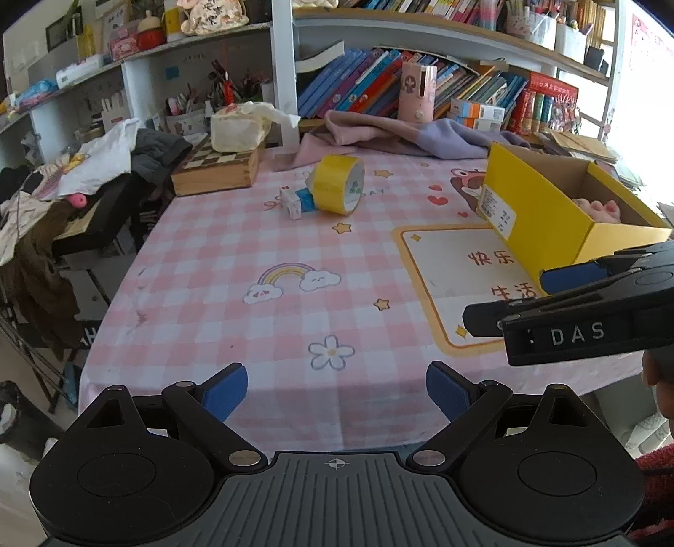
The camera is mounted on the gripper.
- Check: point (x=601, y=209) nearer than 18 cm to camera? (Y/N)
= N.
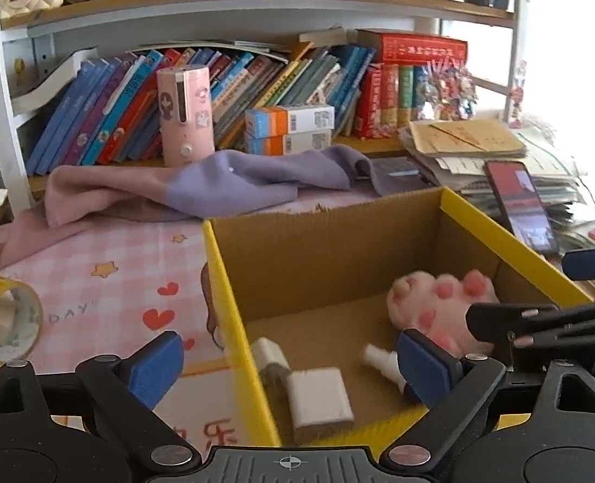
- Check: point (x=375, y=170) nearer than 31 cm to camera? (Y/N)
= N.
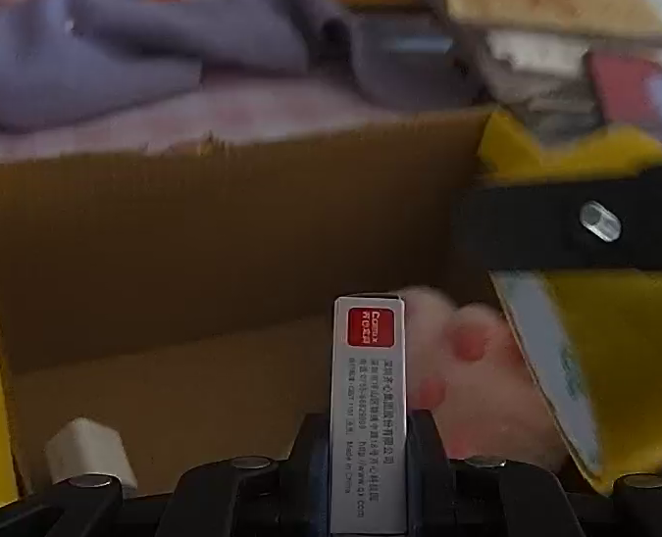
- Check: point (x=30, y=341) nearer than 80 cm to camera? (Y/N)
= Y.
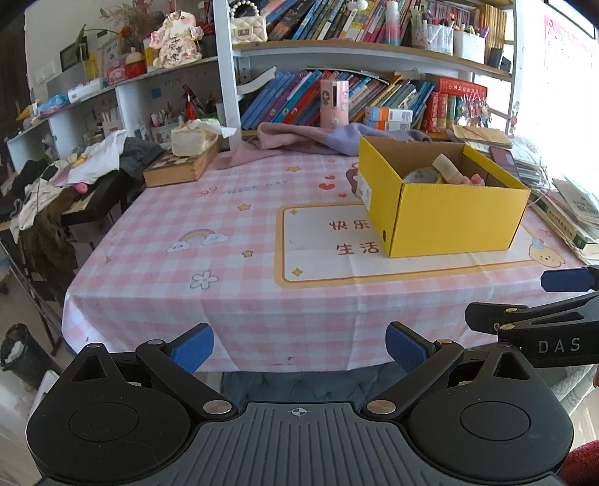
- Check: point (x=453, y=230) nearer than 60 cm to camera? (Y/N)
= Y.
